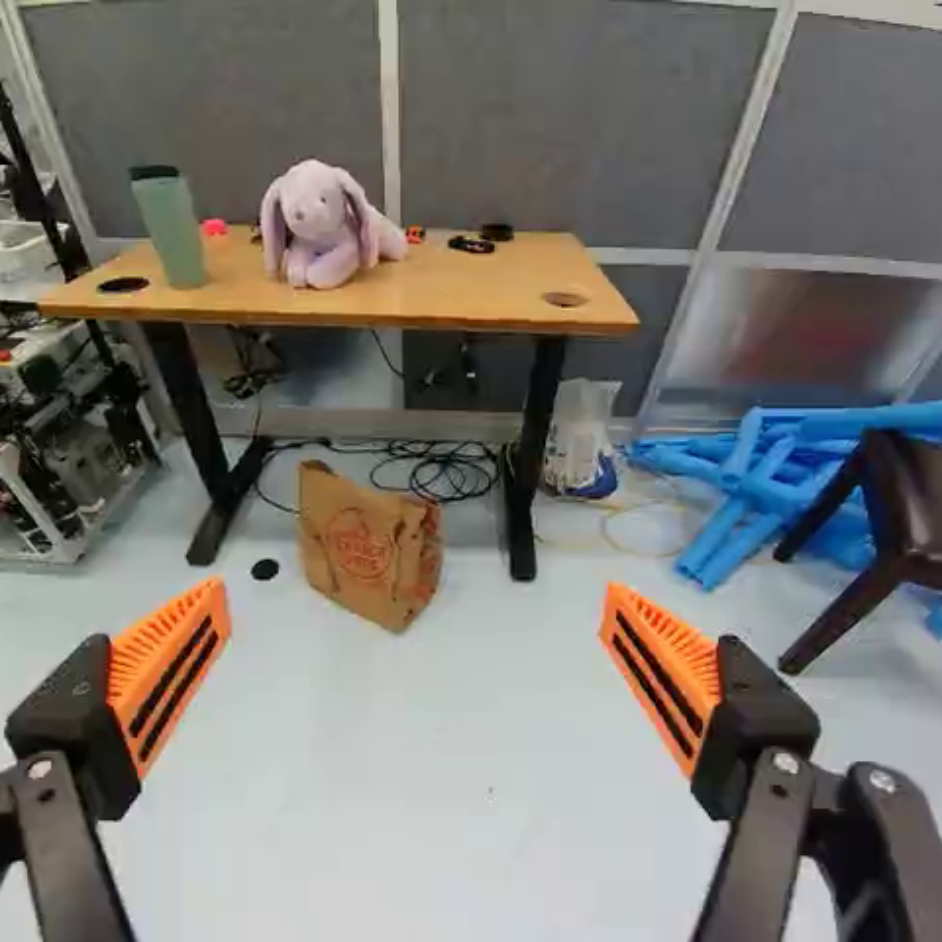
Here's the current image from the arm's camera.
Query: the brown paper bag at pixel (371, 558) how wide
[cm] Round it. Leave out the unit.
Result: 36
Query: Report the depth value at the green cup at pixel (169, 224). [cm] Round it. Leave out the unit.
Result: 78
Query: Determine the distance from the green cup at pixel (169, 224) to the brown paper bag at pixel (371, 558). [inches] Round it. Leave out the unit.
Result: 29
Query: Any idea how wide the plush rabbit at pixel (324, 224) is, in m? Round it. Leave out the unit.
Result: 0.20
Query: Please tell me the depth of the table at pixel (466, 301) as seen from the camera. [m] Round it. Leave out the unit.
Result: 0.84
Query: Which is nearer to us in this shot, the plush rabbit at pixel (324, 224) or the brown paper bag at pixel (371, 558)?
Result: plush rabbit
